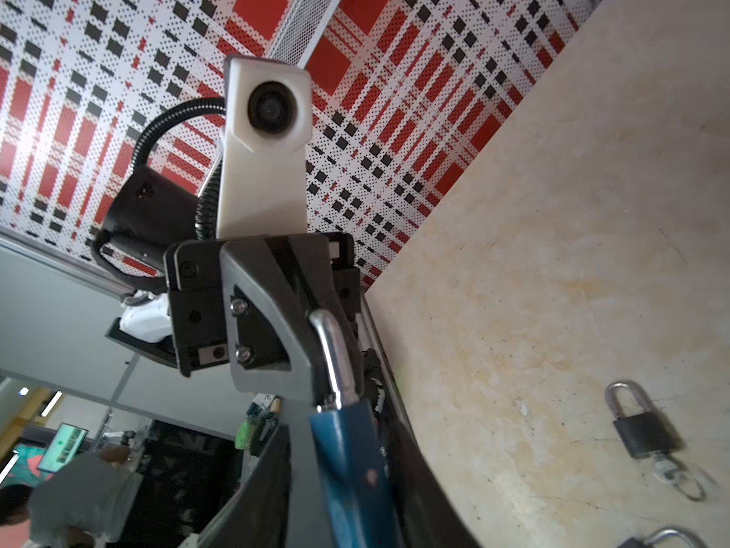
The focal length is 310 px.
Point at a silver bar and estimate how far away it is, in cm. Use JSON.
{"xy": [342, 383], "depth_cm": 8.2}
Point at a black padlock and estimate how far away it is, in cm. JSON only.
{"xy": [646, 438], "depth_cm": 25.8}
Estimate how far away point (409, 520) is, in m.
0.062
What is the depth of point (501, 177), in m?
0.551
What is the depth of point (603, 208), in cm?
38.3
